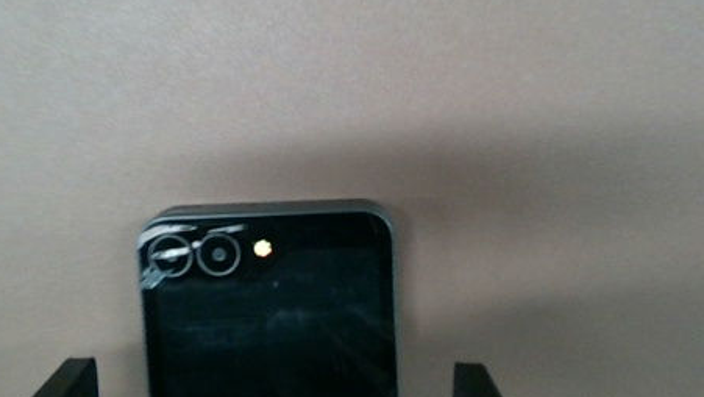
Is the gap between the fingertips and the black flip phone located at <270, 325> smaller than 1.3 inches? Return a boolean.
True
